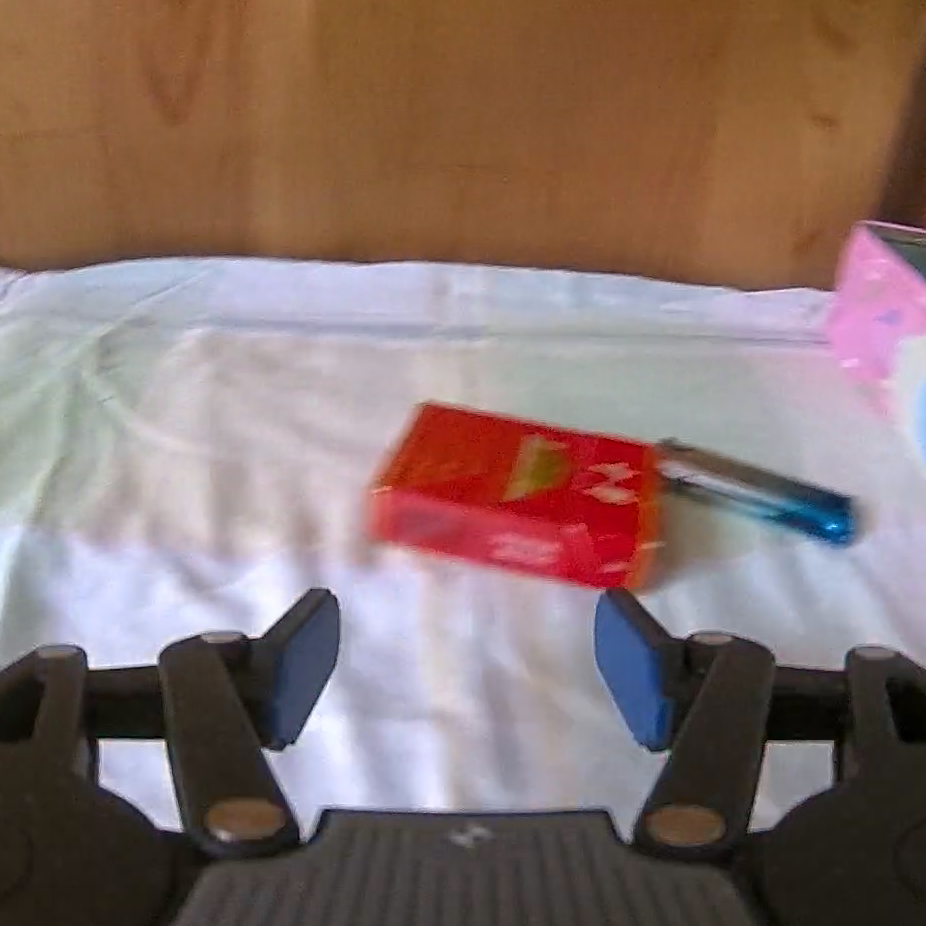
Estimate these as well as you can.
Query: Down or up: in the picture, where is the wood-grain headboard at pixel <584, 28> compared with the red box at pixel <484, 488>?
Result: up
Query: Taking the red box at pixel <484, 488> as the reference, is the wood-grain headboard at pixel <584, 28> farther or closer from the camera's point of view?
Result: farther
